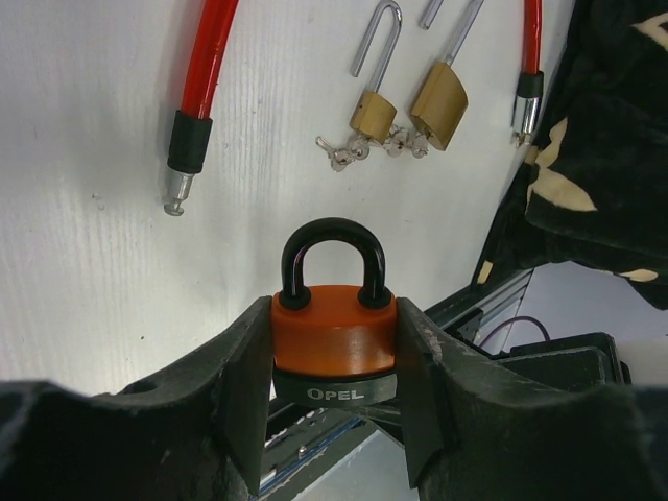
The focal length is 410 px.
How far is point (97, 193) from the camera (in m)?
0.174
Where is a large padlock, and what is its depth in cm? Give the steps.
Position in the image: (332, 331)
Edges: (271, 312), (396, 312)
Span in the image = 396 - 271 = 125 px
Real span ≈ 3.9 cm
Depth = focal length · real span / span in the image = 410 · 3.9 / 125 = 12.8 cm
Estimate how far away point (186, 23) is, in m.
0.172
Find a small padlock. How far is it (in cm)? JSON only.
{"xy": [374, 114], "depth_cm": 26.3}
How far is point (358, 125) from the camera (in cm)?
26.1
